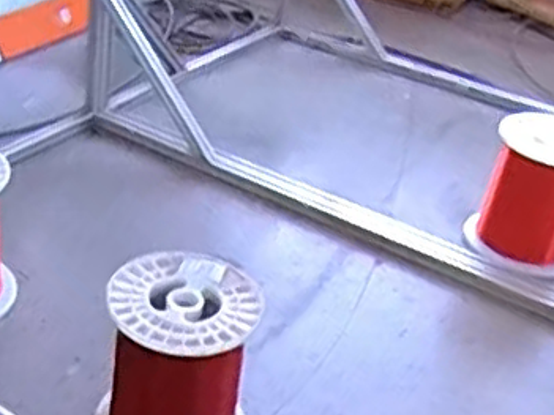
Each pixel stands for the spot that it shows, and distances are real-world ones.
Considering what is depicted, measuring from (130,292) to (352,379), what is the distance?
423 mm

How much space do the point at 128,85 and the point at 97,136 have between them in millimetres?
157

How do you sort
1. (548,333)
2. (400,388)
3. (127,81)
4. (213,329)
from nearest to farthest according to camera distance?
(213,329) → (400,388) → (548,333) → (127,81)

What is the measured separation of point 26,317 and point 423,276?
0.71 m

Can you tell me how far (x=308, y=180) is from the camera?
1849 mm

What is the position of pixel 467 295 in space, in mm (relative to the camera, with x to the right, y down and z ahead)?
(329, 154, 1617)

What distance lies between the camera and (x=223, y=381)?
112.5cm

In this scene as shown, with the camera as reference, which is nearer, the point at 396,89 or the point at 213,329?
the point at 213,329

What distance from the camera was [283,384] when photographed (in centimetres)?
133.8

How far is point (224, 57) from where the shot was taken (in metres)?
2.27

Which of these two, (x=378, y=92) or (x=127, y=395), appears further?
(x=378, y=92)

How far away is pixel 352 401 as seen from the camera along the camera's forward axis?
1.32 metres

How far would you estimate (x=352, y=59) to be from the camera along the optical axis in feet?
7.89

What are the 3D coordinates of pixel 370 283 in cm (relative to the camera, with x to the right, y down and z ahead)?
(16.0, 13.2, 160.0)

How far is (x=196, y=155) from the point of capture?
1.79 m

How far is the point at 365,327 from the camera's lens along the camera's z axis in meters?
1.49

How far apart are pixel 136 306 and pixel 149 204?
0.60 metres

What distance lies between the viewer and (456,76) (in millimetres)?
2439

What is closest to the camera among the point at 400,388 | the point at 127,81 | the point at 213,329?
the point at 213,329

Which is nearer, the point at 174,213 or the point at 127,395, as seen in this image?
the point at 127,395

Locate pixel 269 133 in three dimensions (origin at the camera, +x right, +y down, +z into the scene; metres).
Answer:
(-0.018, -0.161, 1.962)

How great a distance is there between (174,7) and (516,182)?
120.6 cm

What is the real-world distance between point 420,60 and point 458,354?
122.5cm
